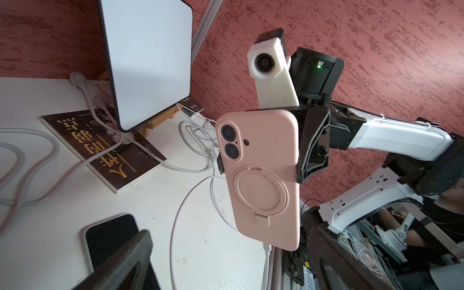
measured fingertip distance to the dark phone (centimeters): 27.3
